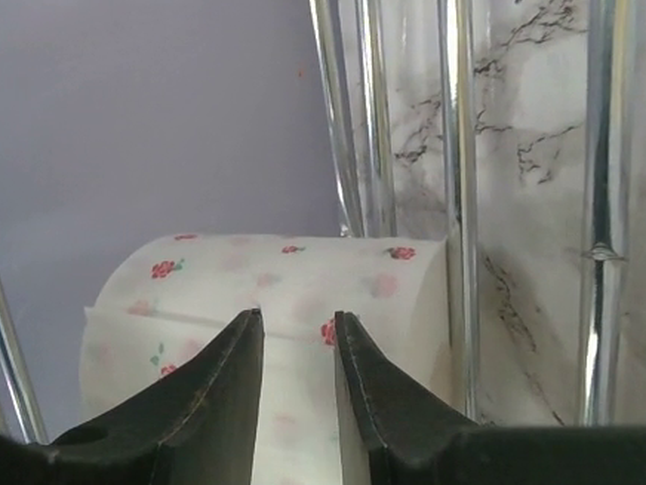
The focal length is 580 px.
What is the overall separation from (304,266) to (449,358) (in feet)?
0.205

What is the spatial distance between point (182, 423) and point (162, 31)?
27.8cm

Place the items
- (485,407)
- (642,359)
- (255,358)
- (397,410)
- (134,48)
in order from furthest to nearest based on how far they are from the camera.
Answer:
(134,48) > (485,407) > (642,359) > (255,358) > (397,410)

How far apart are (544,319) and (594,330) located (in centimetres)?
4.8

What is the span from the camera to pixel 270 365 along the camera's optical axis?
0.553ft

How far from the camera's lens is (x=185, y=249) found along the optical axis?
0.711 feet

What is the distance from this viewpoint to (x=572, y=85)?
16.7 cm

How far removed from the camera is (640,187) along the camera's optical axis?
0.153 metres

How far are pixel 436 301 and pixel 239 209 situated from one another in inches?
7.13

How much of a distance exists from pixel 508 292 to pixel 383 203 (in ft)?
0.301

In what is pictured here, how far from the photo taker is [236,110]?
1.085 feet

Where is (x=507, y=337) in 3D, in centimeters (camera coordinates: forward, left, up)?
(22.1, -7.0, -3.6)

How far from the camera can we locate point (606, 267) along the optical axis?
146 mm

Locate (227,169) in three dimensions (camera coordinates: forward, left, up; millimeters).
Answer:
(335, 55, 42)

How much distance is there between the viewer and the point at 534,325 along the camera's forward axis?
206 millimetres

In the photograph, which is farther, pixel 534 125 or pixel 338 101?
pixel 338 101

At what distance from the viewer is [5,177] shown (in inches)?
11.59

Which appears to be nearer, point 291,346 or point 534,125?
point 291,346

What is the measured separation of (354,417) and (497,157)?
14.7 centimetres

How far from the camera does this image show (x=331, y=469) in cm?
16.4

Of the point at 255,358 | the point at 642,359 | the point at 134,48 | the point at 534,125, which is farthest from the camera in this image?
the point at 134,48

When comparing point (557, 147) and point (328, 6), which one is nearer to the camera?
point (557, 147)

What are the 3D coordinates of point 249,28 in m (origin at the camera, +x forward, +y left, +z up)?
(0.326, 0.041, 0.120)
